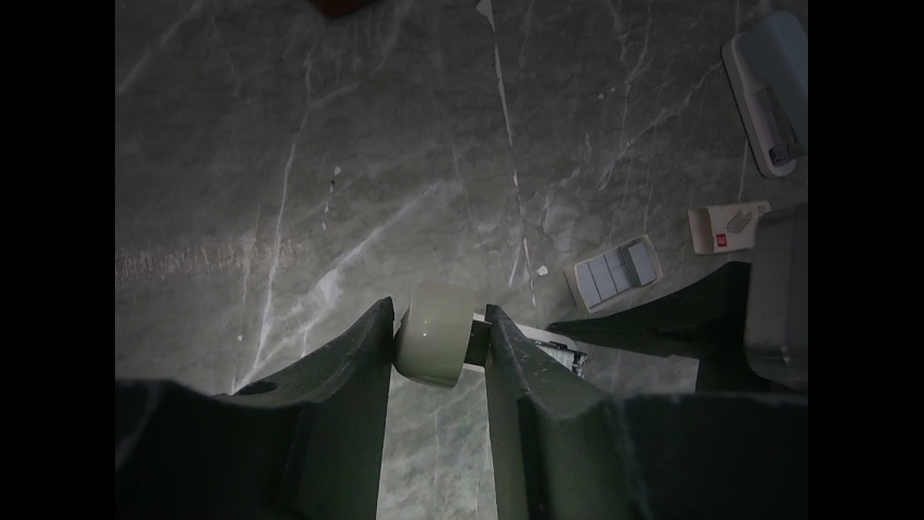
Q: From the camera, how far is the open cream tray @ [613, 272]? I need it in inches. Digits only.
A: 10.1
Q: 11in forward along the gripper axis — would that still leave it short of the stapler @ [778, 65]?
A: nope
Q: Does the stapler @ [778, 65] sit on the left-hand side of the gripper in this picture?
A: nope
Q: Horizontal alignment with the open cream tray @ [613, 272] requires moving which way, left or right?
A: right
